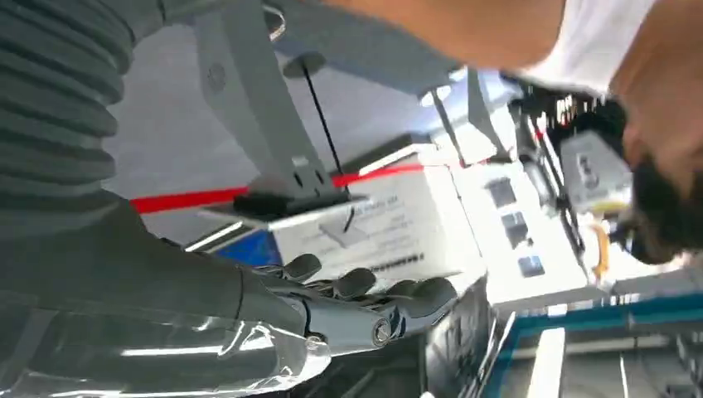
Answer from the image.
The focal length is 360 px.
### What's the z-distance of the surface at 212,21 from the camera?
about 113.4 centimetres

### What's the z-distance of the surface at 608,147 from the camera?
about 139.8 centimetres

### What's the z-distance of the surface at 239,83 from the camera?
about 107.9 centimetres

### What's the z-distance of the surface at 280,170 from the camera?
about 103.8 centimetres

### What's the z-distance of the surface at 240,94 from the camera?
about 108.1 centimetres

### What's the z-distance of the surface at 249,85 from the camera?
about 109.2 centimetres

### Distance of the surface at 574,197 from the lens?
about 148.3 centimetres

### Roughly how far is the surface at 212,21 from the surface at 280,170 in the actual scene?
about 54.6 centimetres

